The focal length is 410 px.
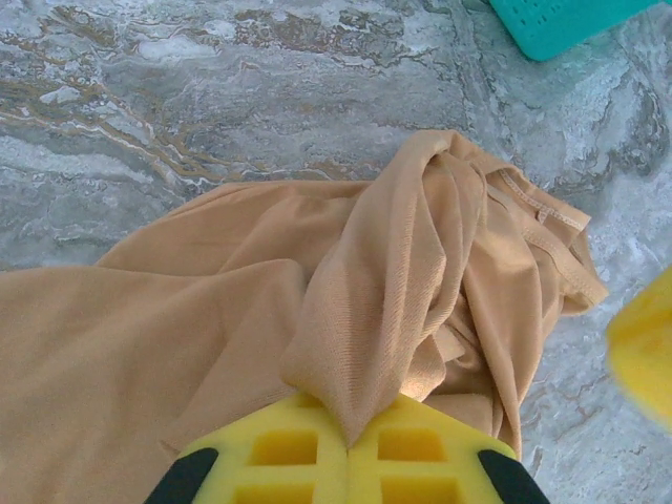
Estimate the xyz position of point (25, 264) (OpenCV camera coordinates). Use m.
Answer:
(-0.134, 0.005, 0.174)

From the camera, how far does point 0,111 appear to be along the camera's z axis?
18.5 centimetres

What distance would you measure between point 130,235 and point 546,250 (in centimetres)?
21.9

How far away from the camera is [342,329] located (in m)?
0.08

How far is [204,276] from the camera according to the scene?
0.18m

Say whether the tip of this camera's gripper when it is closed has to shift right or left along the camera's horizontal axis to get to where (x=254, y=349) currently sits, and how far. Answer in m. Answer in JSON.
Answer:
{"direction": "left", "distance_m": 0.034}

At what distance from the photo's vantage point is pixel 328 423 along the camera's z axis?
0.236 feet

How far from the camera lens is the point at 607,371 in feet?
0.91

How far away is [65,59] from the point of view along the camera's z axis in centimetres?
20.1

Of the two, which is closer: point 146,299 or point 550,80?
point 146,299

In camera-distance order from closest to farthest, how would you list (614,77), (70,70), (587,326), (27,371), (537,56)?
1. (27,371)
2. (70,70)
3. (587,326)
4. (537,56)
5. (614,77)

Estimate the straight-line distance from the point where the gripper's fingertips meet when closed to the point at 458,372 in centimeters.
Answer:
11.7

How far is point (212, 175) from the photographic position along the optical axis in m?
0.21

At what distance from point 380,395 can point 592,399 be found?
0.837 feet

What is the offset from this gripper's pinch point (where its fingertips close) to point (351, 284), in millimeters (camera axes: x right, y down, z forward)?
(1, -28, -4)

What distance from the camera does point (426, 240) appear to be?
0.10 m

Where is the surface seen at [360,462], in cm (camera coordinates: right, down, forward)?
(0.3, 3.1, 6.0)

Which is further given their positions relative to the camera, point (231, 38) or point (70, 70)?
point (231, 38)

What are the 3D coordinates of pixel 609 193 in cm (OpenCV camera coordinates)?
(21.3, -4.7, 32.4)

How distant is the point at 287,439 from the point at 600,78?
417mm

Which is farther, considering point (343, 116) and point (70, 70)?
point (343, 116)

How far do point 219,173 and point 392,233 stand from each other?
0.14m

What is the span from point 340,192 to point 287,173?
0.03m

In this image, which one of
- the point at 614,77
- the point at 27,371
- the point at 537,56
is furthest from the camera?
the point at 614,77

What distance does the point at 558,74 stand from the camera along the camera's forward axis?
0.34 m

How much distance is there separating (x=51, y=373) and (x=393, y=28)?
28.1 cm

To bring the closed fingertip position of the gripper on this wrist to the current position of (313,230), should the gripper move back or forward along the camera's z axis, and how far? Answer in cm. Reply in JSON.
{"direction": "forward", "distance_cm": 9.9}
